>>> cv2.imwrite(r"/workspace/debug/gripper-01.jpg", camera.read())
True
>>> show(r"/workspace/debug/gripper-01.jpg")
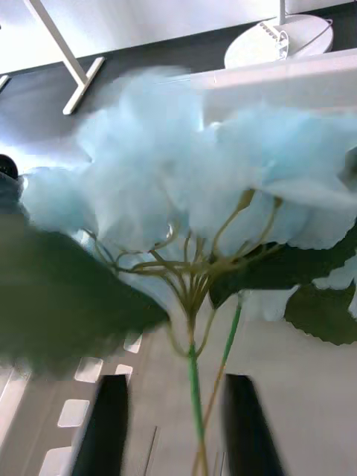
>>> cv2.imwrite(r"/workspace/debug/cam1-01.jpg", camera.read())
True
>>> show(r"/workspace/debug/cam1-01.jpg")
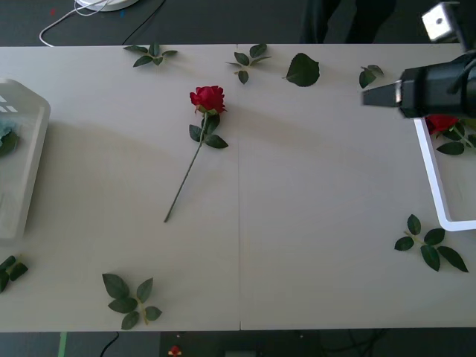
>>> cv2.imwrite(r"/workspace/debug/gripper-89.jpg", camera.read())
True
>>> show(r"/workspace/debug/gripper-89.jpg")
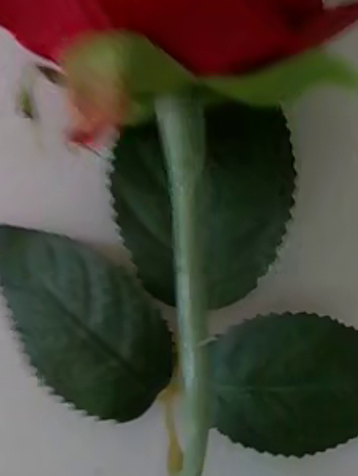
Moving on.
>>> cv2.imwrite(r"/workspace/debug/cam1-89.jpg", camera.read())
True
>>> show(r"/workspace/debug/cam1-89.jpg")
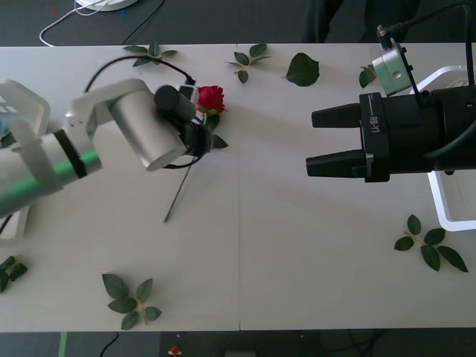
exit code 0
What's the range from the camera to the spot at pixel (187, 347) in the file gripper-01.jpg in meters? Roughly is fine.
~0.2 m

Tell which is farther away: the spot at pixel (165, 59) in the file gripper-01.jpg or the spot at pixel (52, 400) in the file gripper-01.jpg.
the spot at pixel (165, 59) in the file gripper-01.jpg

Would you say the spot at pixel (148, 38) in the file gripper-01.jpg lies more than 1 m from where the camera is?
yes

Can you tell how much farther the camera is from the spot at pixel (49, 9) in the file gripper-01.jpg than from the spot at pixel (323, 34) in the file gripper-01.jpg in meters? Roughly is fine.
~0.5 m

